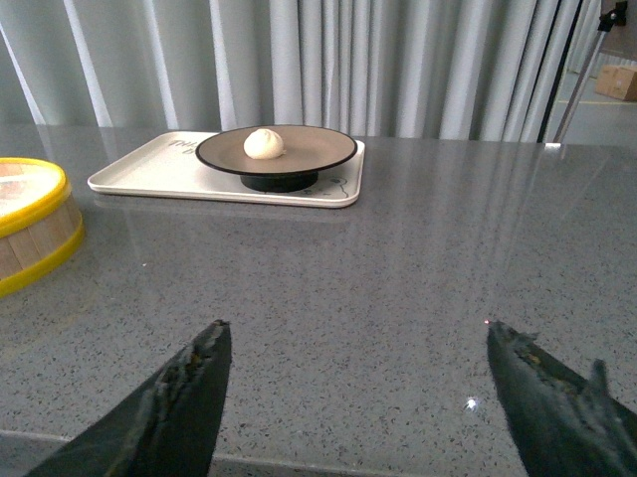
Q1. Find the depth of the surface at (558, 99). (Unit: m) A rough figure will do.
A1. Estimated at 0.74 meters.

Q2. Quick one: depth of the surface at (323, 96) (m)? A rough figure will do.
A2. The depth is 0.75 meters.

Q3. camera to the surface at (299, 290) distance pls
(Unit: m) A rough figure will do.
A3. The depth is 0.36 meters.

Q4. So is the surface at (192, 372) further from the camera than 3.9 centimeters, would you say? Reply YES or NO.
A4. YES.

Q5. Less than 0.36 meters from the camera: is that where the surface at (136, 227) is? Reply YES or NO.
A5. NO.

